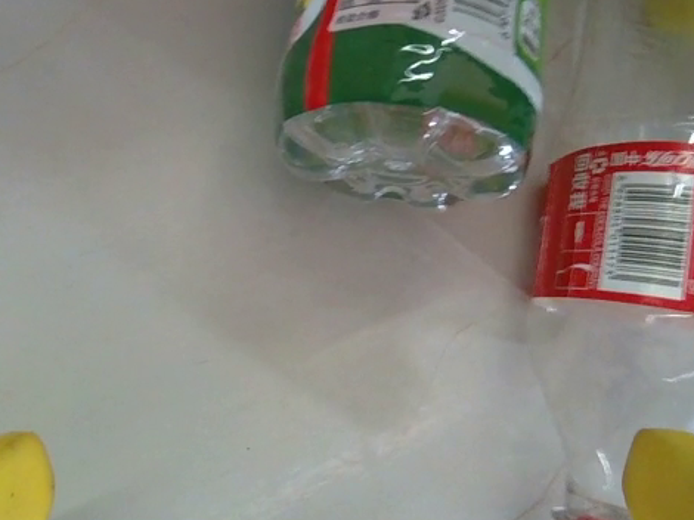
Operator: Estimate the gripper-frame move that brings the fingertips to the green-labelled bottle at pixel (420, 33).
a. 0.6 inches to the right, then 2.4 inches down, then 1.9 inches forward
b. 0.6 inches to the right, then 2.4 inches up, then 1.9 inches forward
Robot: b.
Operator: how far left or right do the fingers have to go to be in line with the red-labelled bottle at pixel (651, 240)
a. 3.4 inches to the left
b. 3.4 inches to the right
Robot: b.
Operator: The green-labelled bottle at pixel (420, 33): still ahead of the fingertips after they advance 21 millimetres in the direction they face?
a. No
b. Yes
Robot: b.
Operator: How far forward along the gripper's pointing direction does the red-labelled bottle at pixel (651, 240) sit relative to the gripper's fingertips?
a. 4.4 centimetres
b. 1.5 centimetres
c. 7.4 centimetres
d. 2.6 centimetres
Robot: c.
